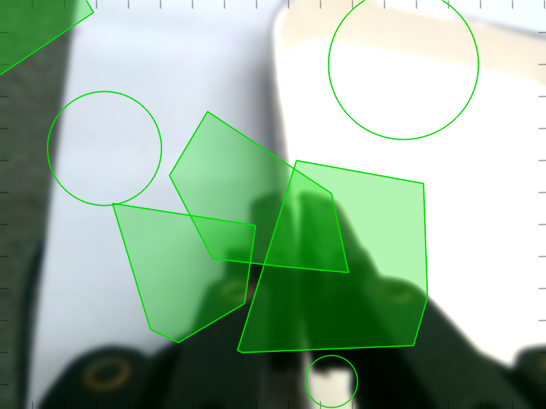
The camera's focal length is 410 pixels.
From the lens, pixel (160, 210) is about 107 millimeters away.
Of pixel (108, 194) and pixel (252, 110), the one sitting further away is pixel (252, 110).
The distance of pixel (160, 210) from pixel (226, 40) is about 67 millimeters.
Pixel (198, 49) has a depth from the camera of 131 millimeters.
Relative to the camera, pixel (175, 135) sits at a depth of 117 millimeters.
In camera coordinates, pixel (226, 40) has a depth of 137 millimeters.
